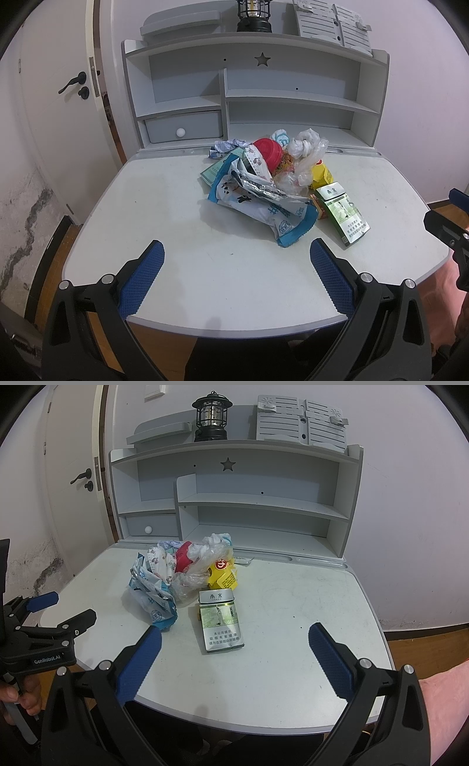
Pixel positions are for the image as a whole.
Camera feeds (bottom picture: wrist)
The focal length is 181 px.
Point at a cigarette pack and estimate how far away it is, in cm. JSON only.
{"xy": [221, 622], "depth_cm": 26.7}
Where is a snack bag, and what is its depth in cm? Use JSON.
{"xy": [152, 593], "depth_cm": 26.3}
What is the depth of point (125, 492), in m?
0.50
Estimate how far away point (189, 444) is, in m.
0.36
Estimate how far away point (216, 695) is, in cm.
19.2
